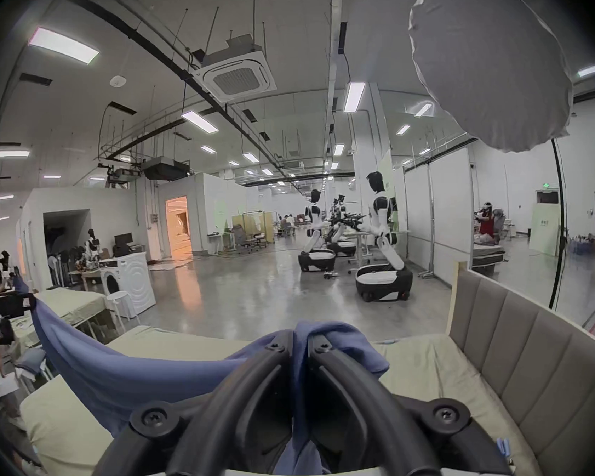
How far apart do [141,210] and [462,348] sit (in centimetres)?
904.0

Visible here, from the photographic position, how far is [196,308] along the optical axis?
2.55 m

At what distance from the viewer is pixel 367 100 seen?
17.190ft

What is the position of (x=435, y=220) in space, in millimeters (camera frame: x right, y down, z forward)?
(2110, -305, 2629)

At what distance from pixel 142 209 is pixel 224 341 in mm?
7956

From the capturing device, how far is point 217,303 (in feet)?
8.87

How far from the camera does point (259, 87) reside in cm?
269.4

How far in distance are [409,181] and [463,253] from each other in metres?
1.96

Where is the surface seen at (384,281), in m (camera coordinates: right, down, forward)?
(1.018, 0.498, 2.163)

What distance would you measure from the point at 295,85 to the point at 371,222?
5441 millimetres

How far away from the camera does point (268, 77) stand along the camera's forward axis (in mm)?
2449

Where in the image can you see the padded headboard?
(532, 350)

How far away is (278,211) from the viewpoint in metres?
8.14

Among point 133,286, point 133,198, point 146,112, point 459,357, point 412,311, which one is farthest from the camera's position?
point 133,198

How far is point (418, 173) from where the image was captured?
3003 millimetres

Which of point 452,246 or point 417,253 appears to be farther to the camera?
point 417,253

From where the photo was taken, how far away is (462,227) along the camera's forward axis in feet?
6.31

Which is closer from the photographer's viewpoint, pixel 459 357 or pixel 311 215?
pixel 459 357
